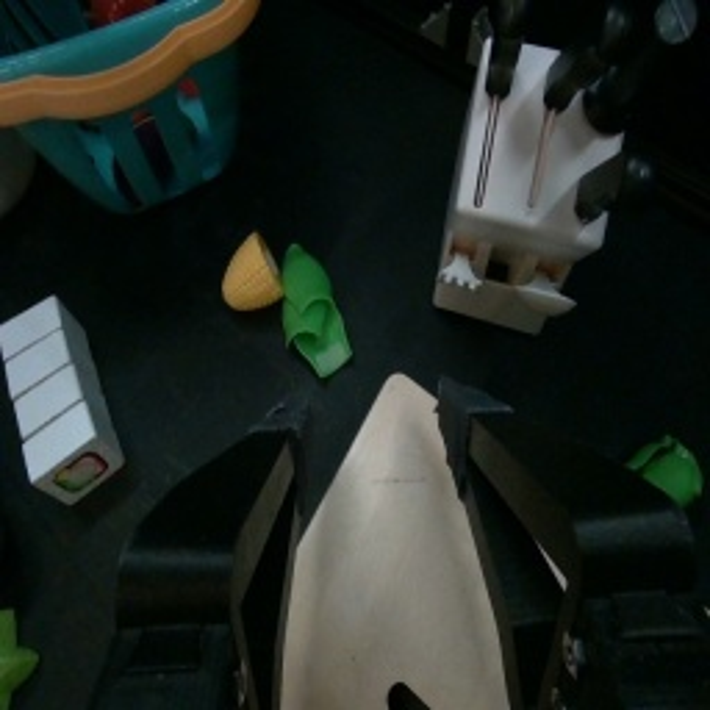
Depth of the spot at (447, 62) from the viewer? Answer in a sentence.
Answer:
I'd estimate 0.386 m.
How long would a straight line from the spot at (447, 62) to the spot at (370, 300) be? Tell me briefly.
Answer:
Roughly 0.199 m.
What depth does the camera see the spot at (23, 287) at? Tell me briefly.
Answer:
About 0.317 m from the camera.
What's the depth to the spot at (370, 300)? Tell me briefly.
Answer:
Depth: 0.305 m.
Depth to the spot at (442, 336), please. Tell me briefly.
Answer:
Somewhere near 0.294 m.
